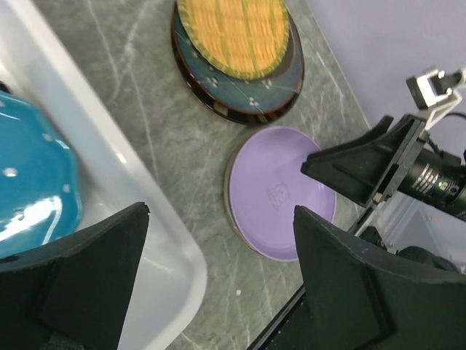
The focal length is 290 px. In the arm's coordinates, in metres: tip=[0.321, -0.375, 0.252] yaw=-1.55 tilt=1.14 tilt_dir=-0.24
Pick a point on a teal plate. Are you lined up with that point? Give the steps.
Teal plate: pixel (41, 205)
Where the gripper would land if lowered straight down: (178, 216)
Error right in the image ≈ -0.092 m
Error up in the image ≈ 0.008 m
Image right, in the arm's axes = (cos(yaw), sin(yaw)) = (cos(-1.55), sin(-1.55)) = (0.021, -1.000)
Image up, in the arm's axes = (-sin(yaw), cos(yaw)) = (1.000, 0.021)
Move = error right × image right + error up × image up = -0.092 × (0.021, -1.000) + 0.008 × (1.000, 0.021) = (0.006, 0.092) m
Target = tip + move = (0.321, -0.375) + (0.006, 0.092) = (0.327, -0.283) m
Length of the move = √(0.006² + 0.092²) = 0.092 m
Lined up (within 0.02 m)? 0.092 ≥ 0.02, so no
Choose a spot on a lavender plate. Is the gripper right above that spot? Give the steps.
Lavender plate: pixel (266, 184)
Where the gripper would land if lowered straight down: (178, 216)
Error right in the image ≈ 0.186 m
Error up in the image ≈ 0.060 m
Image right, in the arm's axes = (cos(yaw), sin(yaw)) = (cos(-1.55), sin(-1.55)) = (0.021, -1.000)
Image up, in the arm's axes = (-sin(yaw), cos(yaw)) = (1.000, 0.021)
Move = error right × image right + error up × image up = 0.186 × (0.021, -1.000) + 0.060 × (1.000, 0.021) = (0.064, -0.185) m
Target = tip + move = (0.321, -0.375) + (0.064, -0.185) = (0.385, -0.560) m
Length of the move = √(0.064² + (-0.185)²) = 0.196 m
Lined up (within 0.02 m)? 0.196 ≥ 0.02, so no
